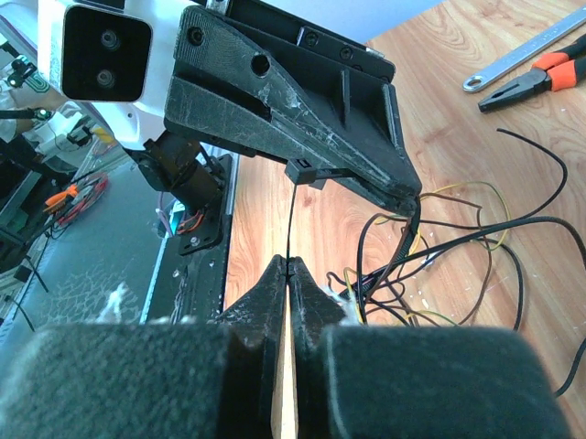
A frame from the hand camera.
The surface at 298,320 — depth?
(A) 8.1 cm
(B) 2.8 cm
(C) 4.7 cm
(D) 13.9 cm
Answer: A
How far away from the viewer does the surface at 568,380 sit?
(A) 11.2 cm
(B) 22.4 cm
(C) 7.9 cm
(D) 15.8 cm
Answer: B
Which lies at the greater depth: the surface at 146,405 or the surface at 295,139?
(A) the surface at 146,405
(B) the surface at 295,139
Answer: B
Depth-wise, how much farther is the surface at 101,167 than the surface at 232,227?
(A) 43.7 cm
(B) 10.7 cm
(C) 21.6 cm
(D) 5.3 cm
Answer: A
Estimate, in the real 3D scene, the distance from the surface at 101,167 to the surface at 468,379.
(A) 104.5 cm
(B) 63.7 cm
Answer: A
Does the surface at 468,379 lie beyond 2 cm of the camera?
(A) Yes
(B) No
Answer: A
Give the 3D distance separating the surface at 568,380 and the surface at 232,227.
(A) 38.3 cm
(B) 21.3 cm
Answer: A
